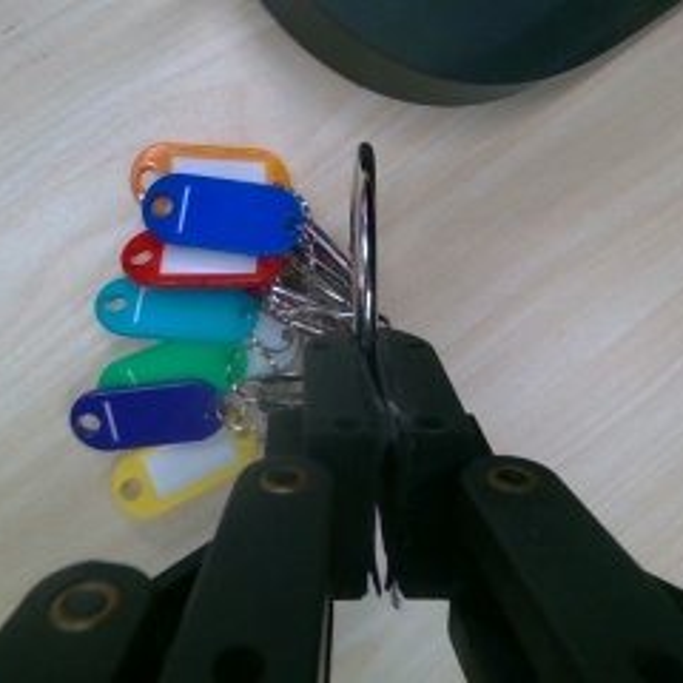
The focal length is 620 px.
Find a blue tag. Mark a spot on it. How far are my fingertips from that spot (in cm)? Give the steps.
Where the fingertips would meet: at (357, 382), depth: about 11.4 cm
Blue tag: at (206, 212), depth: about 16.1 cm
Forward = object depth - fingertip depth = 16.1 - 11.4 = 4.7 cm
Right of the fingertips: about -3.5 cm
Down from the fingertips: about -4.1 cm
Distance = sqrt(forward^2 + right^2 + down^2) = sqrt(4.7^2 + (-3.5)^2 + (-4.1)^2) = 7.2 cm
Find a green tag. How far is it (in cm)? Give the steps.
Position in the image: (177, 362)
Opposite edges: (109, 364), (246, 367)
Size in the image = sqrt((246 - 109)^2 + (367 - 364)^2) = 137 px
Actual size: about 4.1 cm
Depth = focal length * actual size / size in the image = 620 * 4.1 / 137 = 18.6 cm
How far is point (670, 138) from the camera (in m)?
0.221
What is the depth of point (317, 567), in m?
0.058
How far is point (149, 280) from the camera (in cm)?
16.8
